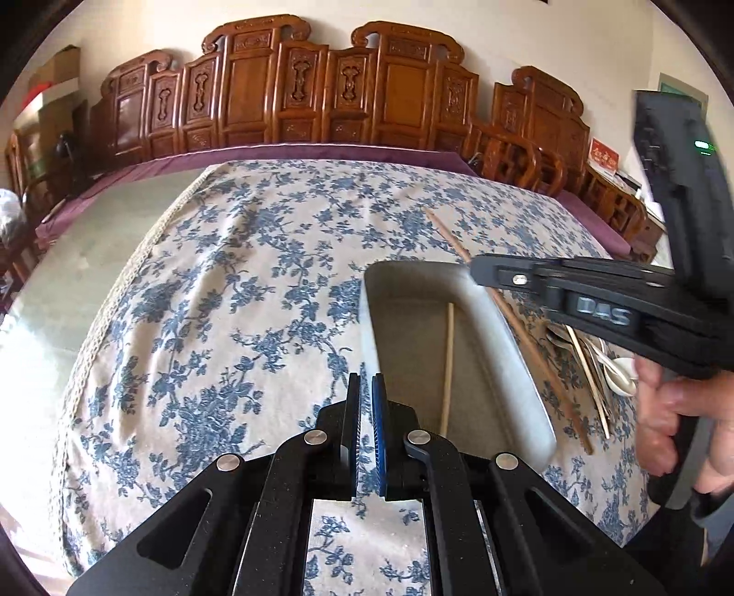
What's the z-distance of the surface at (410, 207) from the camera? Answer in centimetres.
46.5
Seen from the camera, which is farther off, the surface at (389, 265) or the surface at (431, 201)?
surface at (431, 201)
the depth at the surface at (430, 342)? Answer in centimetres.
27.2
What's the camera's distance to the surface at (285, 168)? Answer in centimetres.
54.1
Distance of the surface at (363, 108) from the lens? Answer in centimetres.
101.1
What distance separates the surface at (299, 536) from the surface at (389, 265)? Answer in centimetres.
23.9
